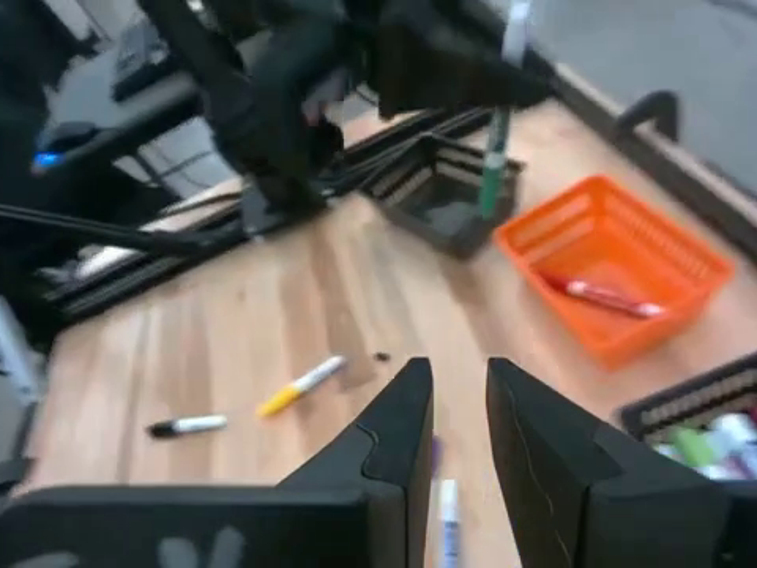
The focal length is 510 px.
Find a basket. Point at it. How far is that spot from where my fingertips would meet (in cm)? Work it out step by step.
Where the fingertips would meet: pixel (457, 373), depth ≈ 10.9 cm
Basket: pixel (590, 237), depth ≈ 47.2 cm
Forward = object depth − fingertip depth = 47.2 − 10.9 = 36.3 cm
Right of the fingertips ≈ 15.9 cm
Down from the fingertips ≈ -6.4 cm
Straight-line distance = √(forward² + right² + down²) = √(36.3² + 15.9² + (-6.4)²) = 40.1 cm
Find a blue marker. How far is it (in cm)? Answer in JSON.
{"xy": [447, 489], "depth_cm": 37.2}
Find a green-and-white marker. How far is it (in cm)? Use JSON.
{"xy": [513, 41], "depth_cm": 24.4}
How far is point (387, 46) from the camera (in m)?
0.234
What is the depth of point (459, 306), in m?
0.479
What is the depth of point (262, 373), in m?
0.509
